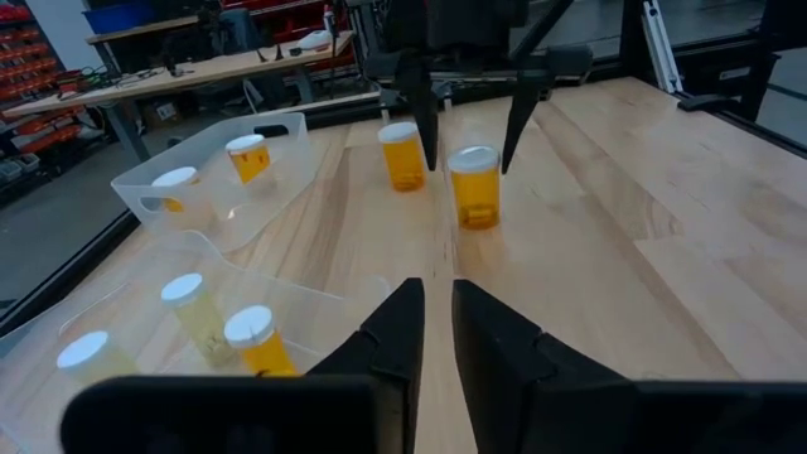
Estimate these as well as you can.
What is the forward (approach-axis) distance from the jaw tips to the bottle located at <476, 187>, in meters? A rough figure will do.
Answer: 0.25 m
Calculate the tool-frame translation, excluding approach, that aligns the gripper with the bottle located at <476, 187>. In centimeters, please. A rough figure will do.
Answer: right: 5 cm; down: 3 cm
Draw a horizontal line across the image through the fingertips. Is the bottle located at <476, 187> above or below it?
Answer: above
